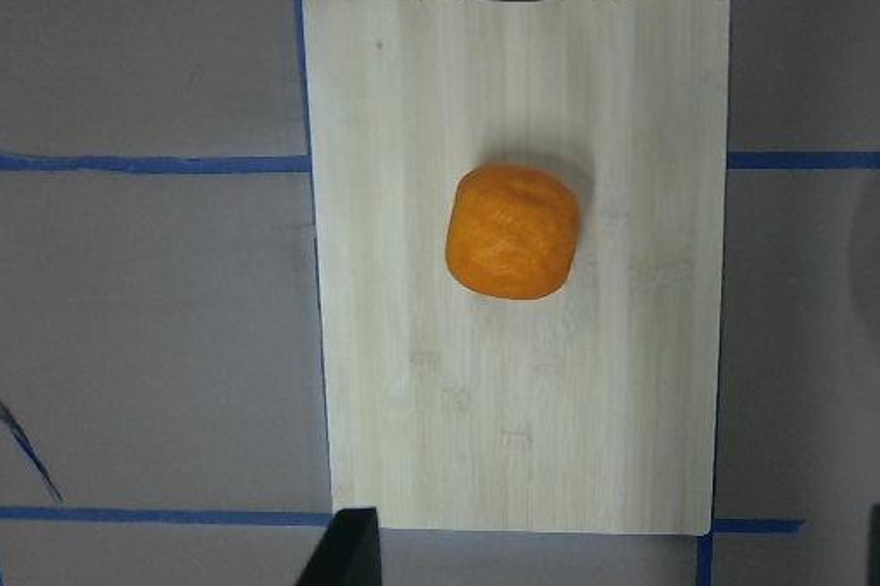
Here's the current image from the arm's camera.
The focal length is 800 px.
The nearer to the camera, of the bamboo cutting board and the orange, is the orange.
The true width of the orange is 6 centimeters.
The width across the bamboo cutting board works out to 23 centimeters.
As the crow flies, the bamboo cutting board at (556, 411) to the orange at (513, 216) is 14 centimeters.
